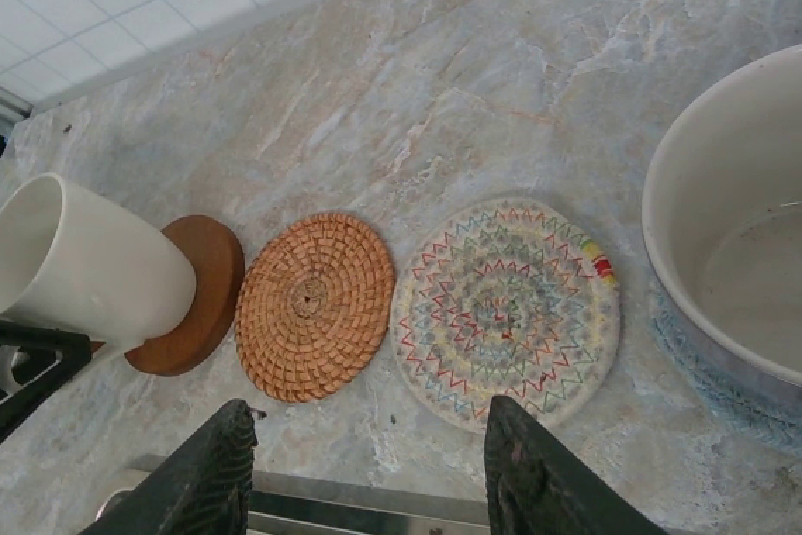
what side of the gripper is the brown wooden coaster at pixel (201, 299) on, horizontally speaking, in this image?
Left.
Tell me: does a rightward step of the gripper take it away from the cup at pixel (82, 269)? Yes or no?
Yes.
